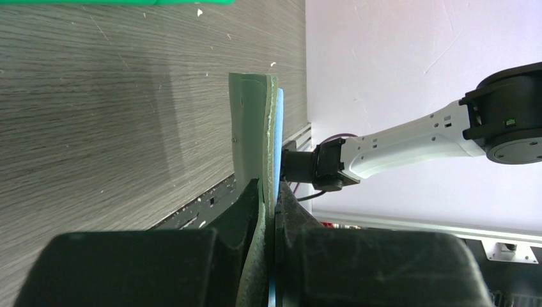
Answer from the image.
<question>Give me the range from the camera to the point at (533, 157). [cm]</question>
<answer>29.7 cm</answer>
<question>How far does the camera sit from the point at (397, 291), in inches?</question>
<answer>1.2 in</answer>
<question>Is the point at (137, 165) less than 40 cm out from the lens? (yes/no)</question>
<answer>yes</answer>
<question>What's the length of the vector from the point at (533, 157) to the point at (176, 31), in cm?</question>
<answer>39.3 cm</answer>
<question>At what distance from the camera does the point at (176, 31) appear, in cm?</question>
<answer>25.6 cm</answer>
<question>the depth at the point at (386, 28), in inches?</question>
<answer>27.3 in</answer>
